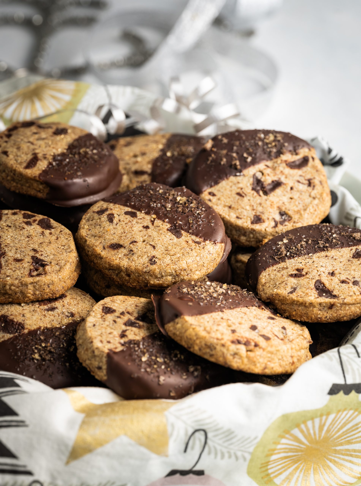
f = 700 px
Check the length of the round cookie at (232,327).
59 millimeters
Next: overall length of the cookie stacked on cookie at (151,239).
59 millimeters
